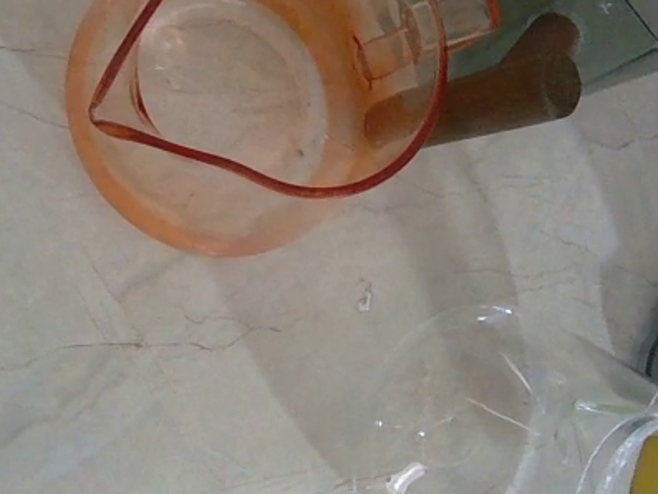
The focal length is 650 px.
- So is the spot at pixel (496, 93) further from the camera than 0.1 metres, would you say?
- Yes.
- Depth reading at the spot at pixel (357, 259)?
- Depth: 0.256 metres.
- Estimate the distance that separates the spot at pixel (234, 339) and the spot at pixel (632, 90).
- Just about 0.231 metres.
